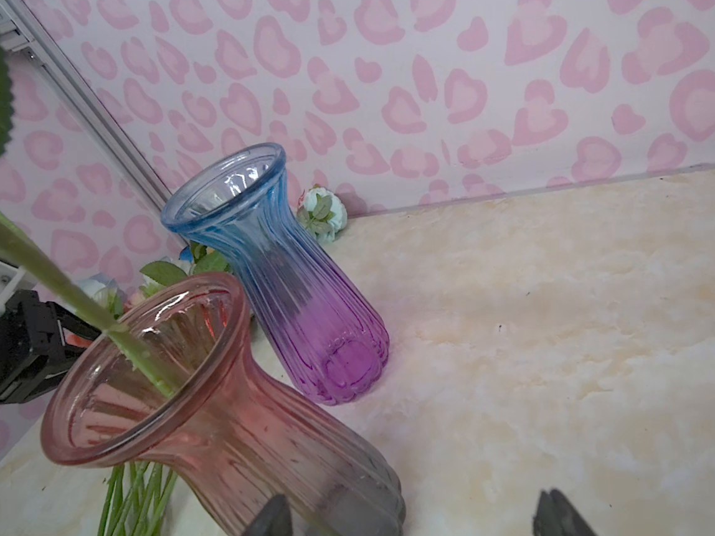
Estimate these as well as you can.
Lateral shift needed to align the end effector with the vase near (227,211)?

12.6 cm left.

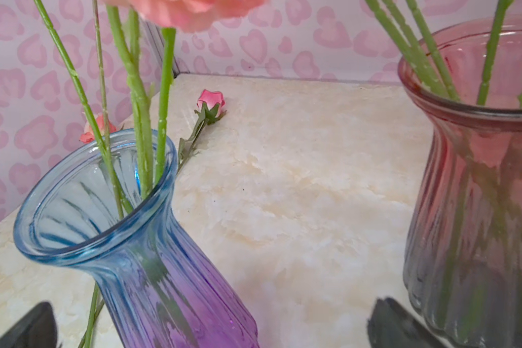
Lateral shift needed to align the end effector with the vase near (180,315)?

2.2 cm left.

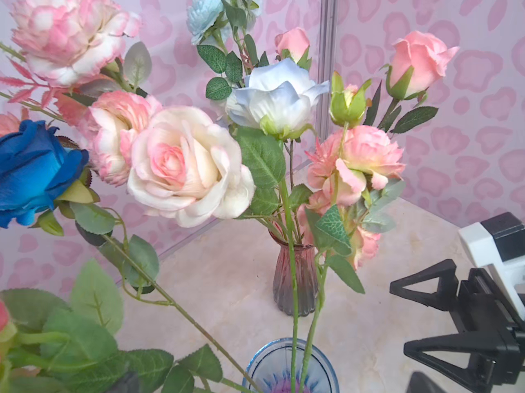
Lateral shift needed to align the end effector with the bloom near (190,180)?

5.3 cm left.

